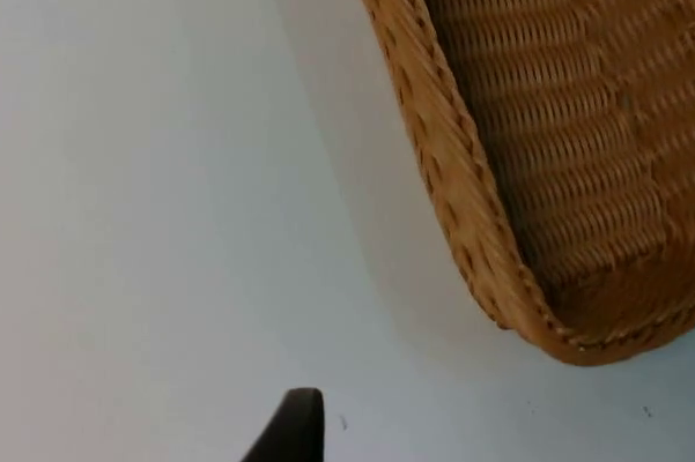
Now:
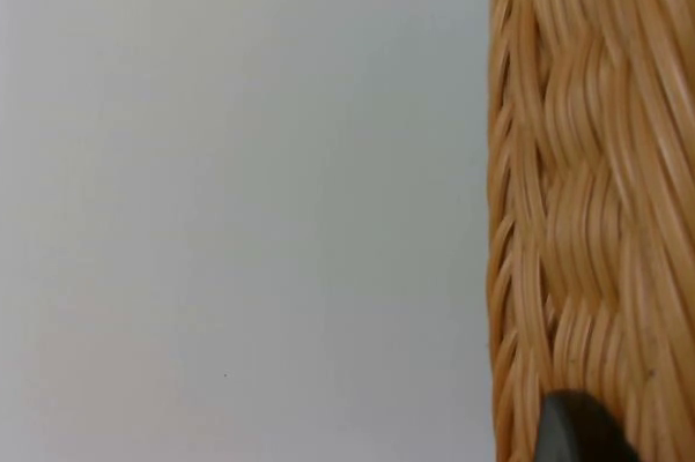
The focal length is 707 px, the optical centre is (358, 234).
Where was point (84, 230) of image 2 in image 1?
out of view
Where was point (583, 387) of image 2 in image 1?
moved
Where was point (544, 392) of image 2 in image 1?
moved
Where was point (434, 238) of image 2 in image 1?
out of view
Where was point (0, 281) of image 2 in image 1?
out of view
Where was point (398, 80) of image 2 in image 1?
out of view
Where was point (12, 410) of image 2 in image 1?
out of view
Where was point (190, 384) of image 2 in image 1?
out of view
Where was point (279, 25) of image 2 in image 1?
out of view
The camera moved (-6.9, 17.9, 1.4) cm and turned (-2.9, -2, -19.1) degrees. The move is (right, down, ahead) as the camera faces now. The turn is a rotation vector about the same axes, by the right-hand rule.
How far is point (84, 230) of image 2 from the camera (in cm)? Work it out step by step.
In image 1: out of view, so can't triangulate
Depth by eye ≈ 22.8 cm
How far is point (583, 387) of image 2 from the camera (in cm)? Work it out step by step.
In image 1: it moved, so can't triangulate
Depth by eye ≈ 12.8 cm
